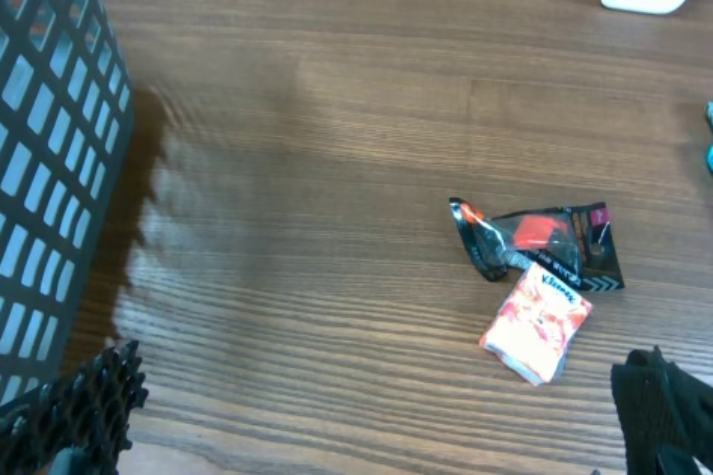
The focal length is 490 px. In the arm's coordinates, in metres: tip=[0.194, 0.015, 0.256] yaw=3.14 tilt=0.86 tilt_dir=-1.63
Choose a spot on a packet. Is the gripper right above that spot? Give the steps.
Packet: at (558, 235)
Spot straight below the gripper: (347, 404)
Error right in the image ≈ 0.162 m
Error up in the image ≈ 0.123 m
Image right, in the arm's axes = (cos(yaw), sin(yaw)) = (cos(3.14), sin(3.14)) = (-1.000, 0.002)
Image up, in the arm's axes = (-sin(yaw), cos(yaw)) = (-0.002, -1.000)
Move = error right × image right + error up × image up = 0.162 × (-1.000, 0.002) + 0.123 × (-0.002, -1.000) = (-0.162, -0.123) m
New position = tip + move = (0.194, 0.015) + (-0.162, -0.123) = (0.032, -0.108) m
Distance to move = √((-0.162)² + (-0.123)²) = 0.203 m
Lined up (within 0.02 m)? 0.203 ≥ 0.02, so no
